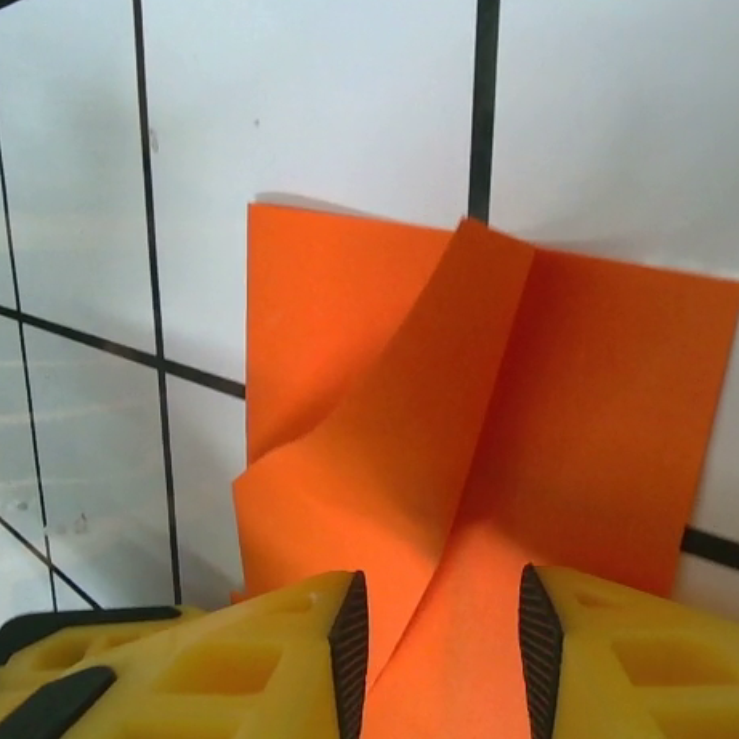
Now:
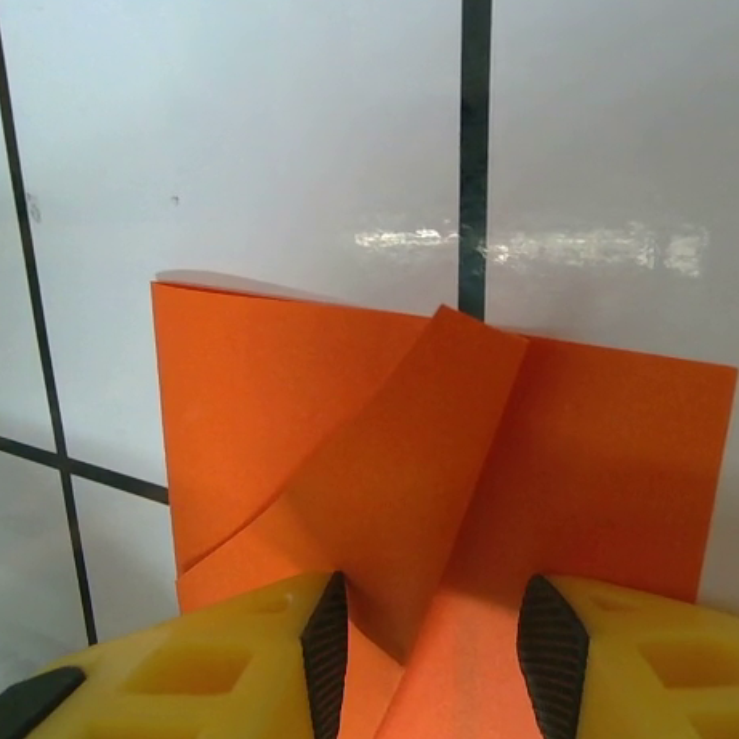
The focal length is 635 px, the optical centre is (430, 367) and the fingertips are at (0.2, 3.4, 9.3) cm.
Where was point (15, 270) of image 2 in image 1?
[137, 193]
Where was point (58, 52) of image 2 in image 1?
[183, 9]
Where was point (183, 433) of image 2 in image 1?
[262, 339]
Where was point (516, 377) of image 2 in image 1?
[525, 286]
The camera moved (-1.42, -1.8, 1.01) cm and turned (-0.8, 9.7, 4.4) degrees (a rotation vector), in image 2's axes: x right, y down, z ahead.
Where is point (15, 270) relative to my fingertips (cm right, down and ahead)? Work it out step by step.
Same point in image 1: (137, 193)
Lens distortion: small
Without the rotation = (137, 193) rotated by (0.8, -9.7, -4.4) degrees = (-22, 195)
Shift in y = 195 - 270 = -75 px
Pixels from centre = 195 - 367 = -172 px
Depth = (focal length * move down - pixels from centre * move ahead) / shift = (635 * (-1.8) - (-172) * 1.01) / (-75) = (-1143 - (-173.72)) / (-75) = -969.28 / (-75) = 12.9 cm
Right of the camera = (x - centre x) * depth / focal length = (15 - 430) * 12.9 / 635 = -8.4 cm
Down from the camera = (y - centre y) * depth / focal length = (270 - 367) * 12.9 / 635 = -2.0 cm
Offset = (right, down, depth) - fingertips = (-8.4, -2.0, 12.9) - (0.2, 3.4, 9.3) = (-8.6, -5.4, 3.6) cm
Is that point where the fingertips would close? no
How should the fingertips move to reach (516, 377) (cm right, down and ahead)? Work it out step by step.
Same point in image 1: (525, 286)
Lens distortion: small
Without the rotation = (525, 286) rotated by (0.8, -9.7, -4.4) degrees = (410, 275)
Shift in x = 410 - 516 = -106 px
Pixels from centre = 410 - 430 = -20 px
Depth = (focal length * move right - pixels from centre * move ahead) / shift = (635 * (-1.42) - (-20) * 1.01) / (-106) = (-901.7 - (-20.2)) / (-106) = -881.5 / (-106) = 8.3 cm
Right of the camera = (x - centre x) * depth / focal length = (516 - 430) * 8.3 / 635 = 1.1 cm
Down from the camera = (y - centre y) * depth / focal length = (377 - 367) * 8.3 / 635 = 0.1 cm
Offset = (right, down, depth) - fingertips = (1.1, 0.1, 8.3) - (0.2, 3.4, 9.3) = (0.9, -3.3, -1.0) cm
Is that point where the fingertips would close? no
